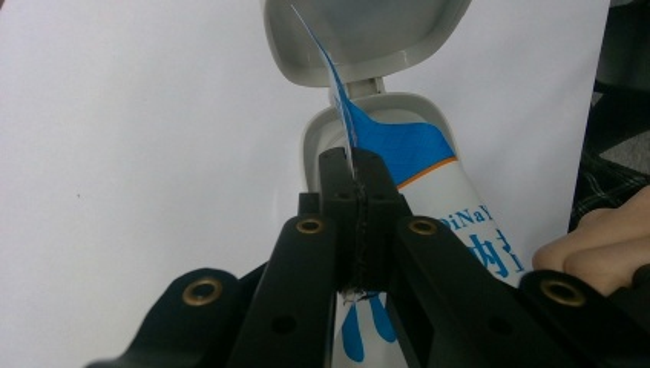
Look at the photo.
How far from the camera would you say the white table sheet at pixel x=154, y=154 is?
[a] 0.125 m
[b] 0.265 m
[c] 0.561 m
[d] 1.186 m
[b]
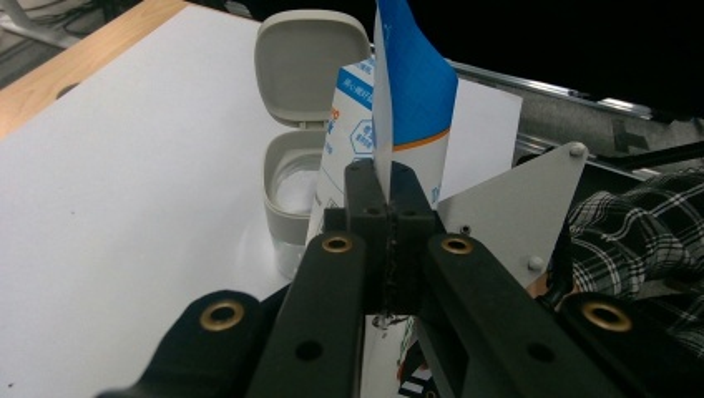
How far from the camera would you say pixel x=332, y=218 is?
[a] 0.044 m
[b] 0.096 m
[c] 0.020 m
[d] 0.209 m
[b]
